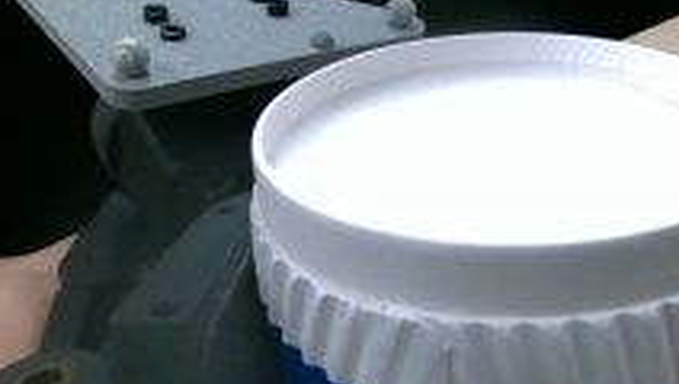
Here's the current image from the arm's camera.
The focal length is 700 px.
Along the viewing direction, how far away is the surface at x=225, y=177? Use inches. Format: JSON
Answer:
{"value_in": 5.6}
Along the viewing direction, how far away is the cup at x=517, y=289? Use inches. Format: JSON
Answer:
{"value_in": 2.3}
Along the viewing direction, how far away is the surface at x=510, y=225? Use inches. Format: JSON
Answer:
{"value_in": 2.4}
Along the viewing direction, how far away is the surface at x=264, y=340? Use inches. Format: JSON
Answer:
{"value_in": 3.3}
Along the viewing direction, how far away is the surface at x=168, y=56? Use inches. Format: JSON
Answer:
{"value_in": 5.1}
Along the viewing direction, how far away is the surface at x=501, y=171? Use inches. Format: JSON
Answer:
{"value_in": 2.7}
